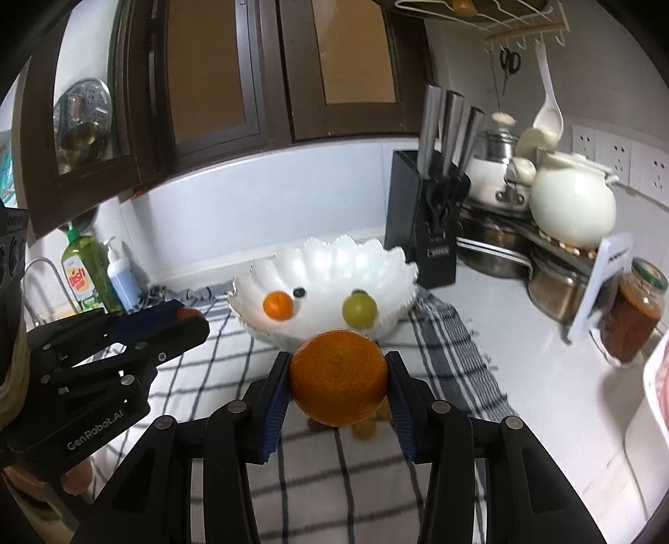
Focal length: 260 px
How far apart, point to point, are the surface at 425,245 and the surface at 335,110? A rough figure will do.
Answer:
My estimate is 0.36 meters.
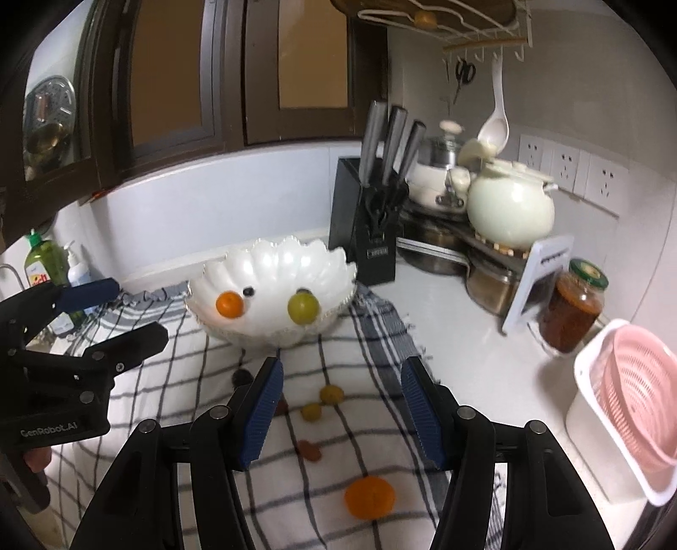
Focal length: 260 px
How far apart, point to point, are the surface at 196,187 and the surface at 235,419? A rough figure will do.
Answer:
My estimate is 0.51 meters.
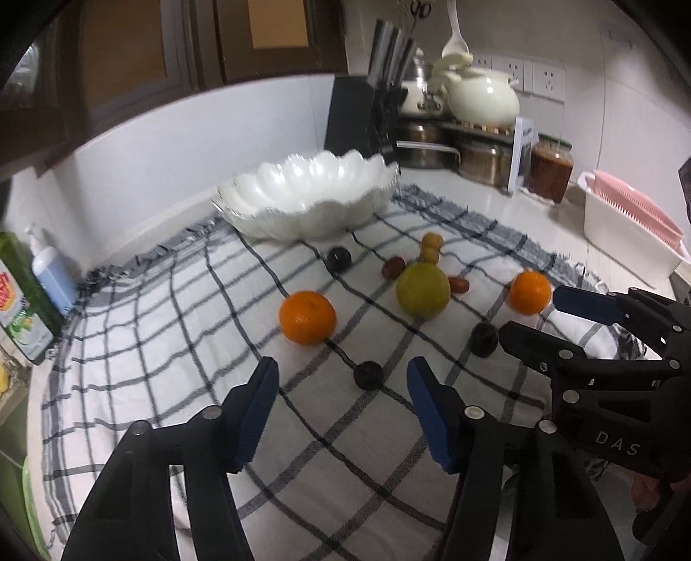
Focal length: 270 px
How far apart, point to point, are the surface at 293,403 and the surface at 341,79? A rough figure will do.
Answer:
My estimate is 0.51 meters.
